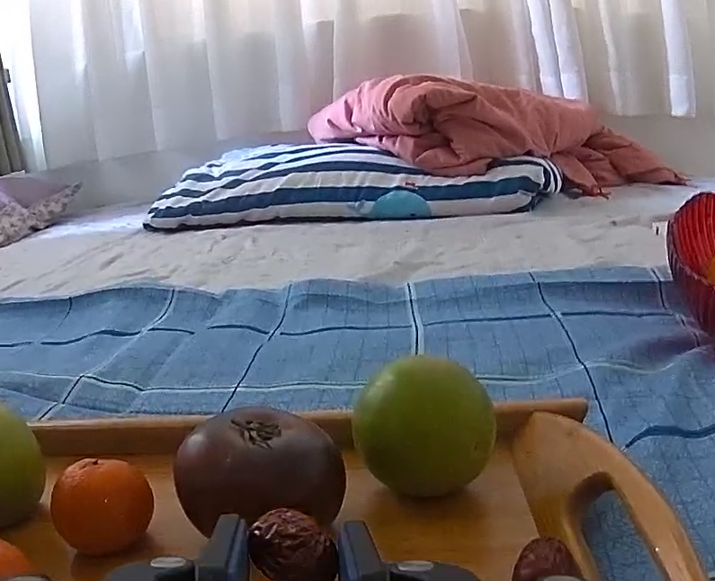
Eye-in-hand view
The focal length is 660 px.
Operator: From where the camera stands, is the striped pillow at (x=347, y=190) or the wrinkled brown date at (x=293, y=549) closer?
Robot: wrinkled brown date
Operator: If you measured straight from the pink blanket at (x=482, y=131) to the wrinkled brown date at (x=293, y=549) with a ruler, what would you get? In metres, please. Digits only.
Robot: 1.034
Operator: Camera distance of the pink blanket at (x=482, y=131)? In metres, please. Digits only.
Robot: 1.087
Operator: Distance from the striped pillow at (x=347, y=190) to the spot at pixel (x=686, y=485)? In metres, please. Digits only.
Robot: 0.873
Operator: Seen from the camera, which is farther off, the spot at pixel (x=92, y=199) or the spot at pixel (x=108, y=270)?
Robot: spot at pixel (x=92, y=199)
